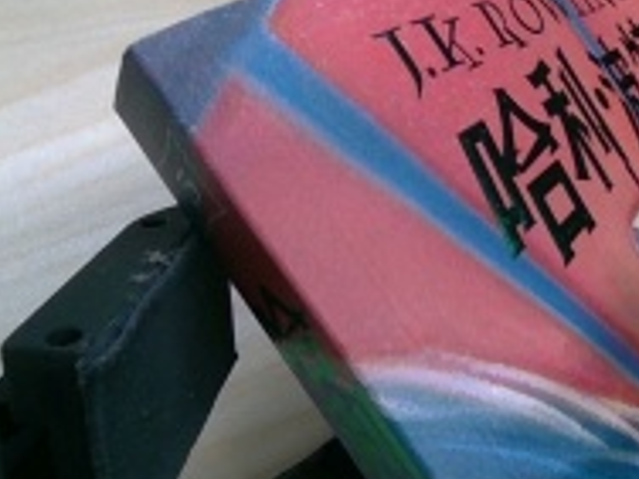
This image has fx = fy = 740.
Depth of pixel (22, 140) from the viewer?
Around 19 cm.
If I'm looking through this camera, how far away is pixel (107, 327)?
That's 7 cm.
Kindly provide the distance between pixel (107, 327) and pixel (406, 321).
Close to 3 cm.
